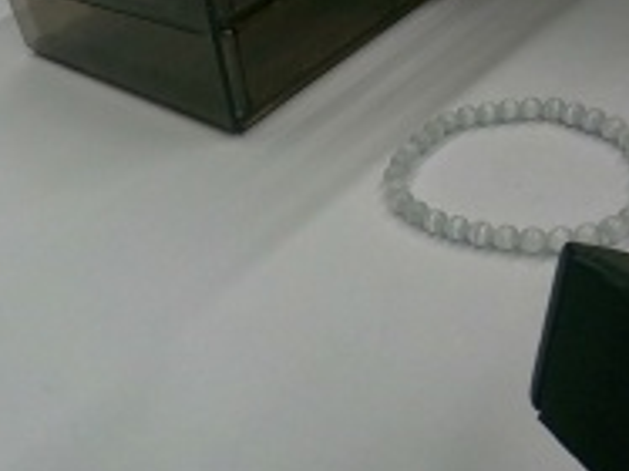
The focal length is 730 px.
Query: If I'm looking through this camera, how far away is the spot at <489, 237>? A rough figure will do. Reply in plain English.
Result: About 19 centimetres.
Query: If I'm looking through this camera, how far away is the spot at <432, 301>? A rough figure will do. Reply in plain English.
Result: About 18 centimetres.
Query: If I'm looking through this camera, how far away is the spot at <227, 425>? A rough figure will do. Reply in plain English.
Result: About 16 centimetres.
